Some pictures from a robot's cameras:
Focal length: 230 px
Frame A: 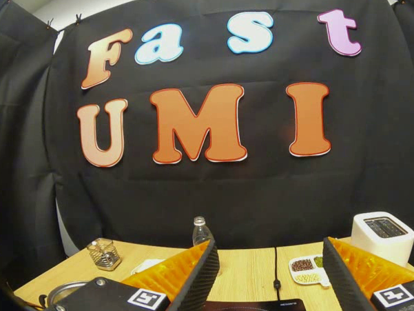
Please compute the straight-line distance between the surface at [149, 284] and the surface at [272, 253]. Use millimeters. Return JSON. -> {"answer_mm": 639}
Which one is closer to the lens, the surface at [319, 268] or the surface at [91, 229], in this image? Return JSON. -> {"answer": "surface at [319, 268]"}
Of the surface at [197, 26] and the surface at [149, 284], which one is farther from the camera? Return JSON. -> {"answer": "surface at [197, 26]"}
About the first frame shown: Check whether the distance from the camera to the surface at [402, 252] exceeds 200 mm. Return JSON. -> {"answer": true}
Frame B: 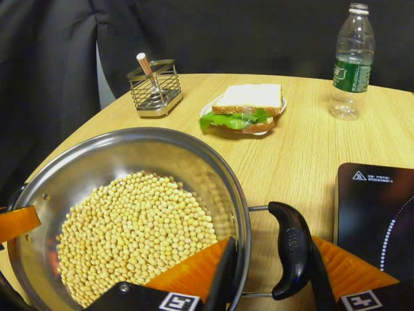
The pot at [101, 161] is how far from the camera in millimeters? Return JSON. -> {"answer_mm": 248}
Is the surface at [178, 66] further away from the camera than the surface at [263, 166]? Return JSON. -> {"answer": true}
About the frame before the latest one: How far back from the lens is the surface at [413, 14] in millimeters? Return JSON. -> {"answer_mm": 470}
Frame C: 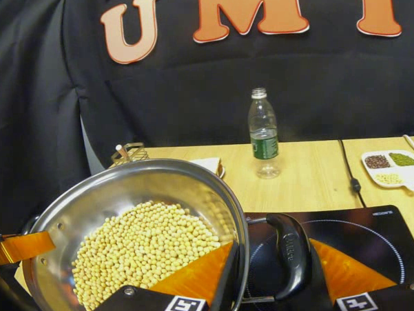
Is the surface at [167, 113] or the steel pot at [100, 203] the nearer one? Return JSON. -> {"answer": "steel pot at [100, 203]"}
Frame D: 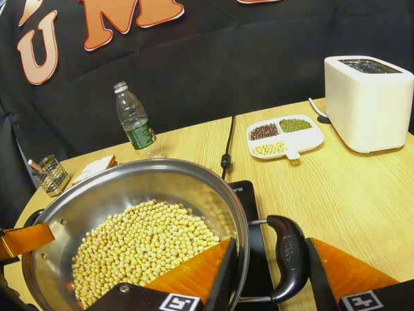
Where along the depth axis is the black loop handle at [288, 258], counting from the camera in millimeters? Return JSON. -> {"answer_mm": 109}
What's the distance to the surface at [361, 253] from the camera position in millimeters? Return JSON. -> {"answer_mm": 169}
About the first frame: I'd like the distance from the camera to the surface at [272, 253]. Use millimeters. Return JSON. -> {"answer_mm": 615}
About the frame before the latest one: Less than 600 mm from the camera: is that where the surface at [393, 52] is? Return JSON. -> {"answer": true}
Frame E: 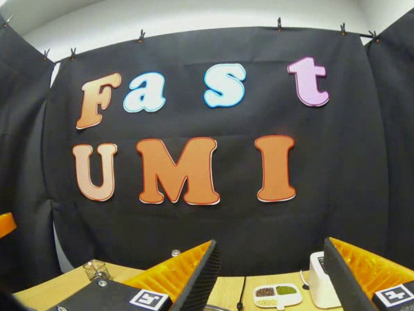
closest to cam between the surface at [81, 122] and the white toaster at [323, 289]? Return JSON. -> {"answer": "white toaster at [323, 289]"}
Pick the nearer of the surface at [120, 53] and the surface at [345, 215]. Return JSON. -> {"answer": "surface at [345, 215]"}
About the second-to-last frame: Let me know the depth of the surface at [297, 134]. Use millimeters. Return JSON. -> {"answer_mm": 378}
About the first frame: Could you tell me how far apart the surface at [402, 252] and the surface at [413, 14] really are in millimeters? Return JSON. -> {"answer_mm": 1168}
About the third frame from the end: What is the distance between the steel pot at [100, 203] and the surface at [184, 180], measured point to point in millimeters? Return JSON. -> {"answer_mm": 130}
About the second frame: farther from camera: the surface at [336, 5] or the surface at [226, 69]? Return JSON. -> {"answer": "surface at [226, 69]"}
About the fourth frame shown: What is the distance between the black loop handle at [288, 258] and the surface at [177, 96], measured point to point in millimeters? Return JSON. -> {"answer_mm": 583}
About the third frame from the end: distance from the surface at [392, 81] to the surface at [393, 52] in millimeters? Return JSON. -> {"answer_mm": 82}
